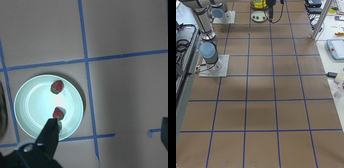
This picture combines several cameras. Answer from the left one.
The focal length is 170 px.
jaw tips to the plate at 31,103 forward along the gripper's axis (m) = 0.327
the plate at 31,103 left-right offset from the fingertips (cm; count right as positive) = -21.0
